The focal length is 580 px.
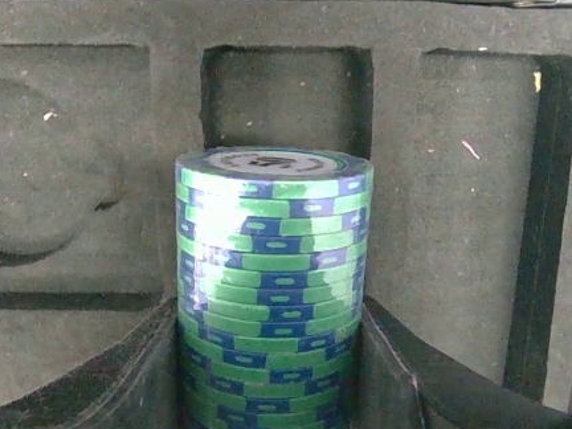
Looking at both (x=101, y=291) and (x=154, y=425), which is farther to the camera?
(x=101, y=291)

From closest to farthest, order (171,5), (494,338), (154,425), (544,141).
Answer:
1. (154,425)
2. (171,5)
3. (544,141)
4. (494,338)

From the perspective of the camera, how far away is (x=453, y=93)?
0.16 m

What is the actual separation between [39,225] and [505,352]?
0.485 ft

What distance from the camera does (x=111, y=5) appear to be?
133 mm

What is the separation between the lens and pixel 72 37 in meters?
0.14

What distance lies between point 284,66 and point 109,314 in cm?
8.1

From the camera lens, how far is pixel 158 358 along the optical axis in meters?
0.10

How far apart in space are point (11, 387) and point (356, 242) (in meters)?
0.11

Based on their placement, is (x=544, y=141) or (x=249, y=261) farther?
(x=544, y=141)

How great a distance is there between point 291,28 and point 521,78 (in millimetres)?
69

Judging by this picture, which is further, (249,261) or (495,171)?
(495,171)

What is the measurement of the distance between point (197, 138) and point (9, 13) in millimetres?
52

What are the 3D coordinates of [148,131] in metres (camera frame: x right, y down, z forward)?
(-0.036, -0.022, 0.150)

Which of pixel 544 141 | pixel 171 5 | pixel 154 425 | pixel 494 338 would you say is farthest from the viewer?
pixel 494 338

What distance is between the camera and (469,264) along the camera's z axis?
17.3cm

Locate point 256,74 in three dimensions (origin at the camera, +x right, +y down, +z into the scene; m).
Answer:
(-0.008, -0.038, 0.157)

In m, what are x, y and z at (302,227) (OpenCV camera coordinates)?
(0.003, 0.002, 0.106)

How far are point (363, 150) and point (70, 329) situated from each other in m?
0.09

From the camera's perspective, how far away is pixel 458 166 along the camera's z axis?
0.17 m

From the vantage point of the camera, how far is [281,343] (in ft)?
0.36

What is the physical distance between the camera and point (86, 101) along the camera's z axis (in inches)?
5.88

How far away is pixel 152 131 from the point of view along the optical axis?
5.90 inches
